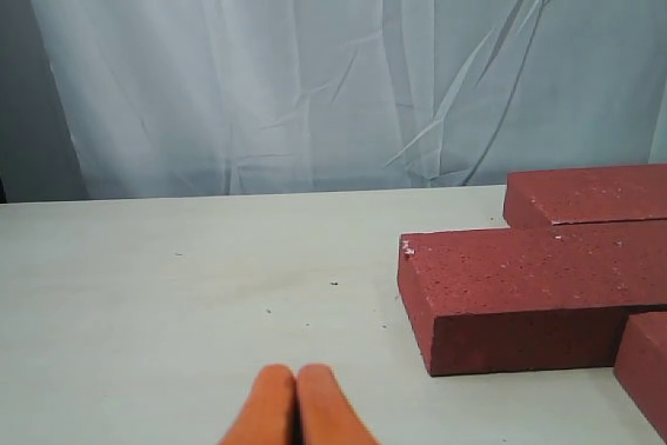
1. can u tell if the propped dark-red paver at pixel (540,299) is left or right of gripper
Going by the photo, right.
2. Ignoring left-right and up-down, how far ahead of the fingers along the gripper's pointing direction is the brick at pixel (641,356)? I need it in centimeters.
I'd say 21.7 centimeters.
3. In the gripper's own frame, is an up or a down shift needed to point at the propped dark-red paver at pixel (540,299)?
Go down.
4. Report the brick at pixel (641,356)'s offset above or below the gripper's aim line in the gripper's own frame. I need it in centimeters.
It's 11.3 centimeters down.
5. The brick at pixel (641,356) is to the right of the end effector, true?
yes
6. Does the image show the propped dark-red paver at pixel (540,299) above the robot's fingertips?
Yes.
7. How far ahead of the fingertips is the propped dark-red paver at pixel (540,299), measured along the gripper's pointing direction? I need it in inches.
About 9.9 inches.
